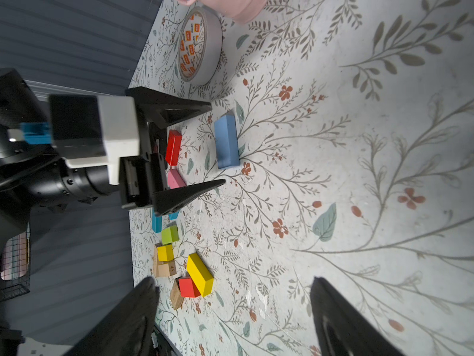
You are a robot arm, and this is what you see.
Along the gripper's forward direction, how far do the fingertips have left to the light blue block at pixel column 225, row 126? approximately 18.5cm
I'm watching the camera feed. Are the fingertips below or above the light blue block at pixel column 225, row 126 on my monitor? below
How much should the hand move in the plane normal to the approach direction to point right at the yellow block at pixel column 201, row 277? 5.4cm to the left; 18.4cm down
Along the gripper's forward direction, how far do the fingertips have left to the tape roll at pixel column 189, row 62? approximately 31.2cm
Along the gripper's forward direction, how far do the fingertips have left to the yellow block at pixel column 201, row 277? approximately 14.8cm
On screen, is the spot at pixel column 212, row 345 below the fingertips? yes
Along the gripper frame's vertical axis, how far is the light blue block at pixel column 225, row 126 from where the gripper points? 2.7cm up
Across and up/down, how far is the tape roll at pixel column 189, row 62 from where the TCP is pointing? 8.0cm to the left; 9.4cm up
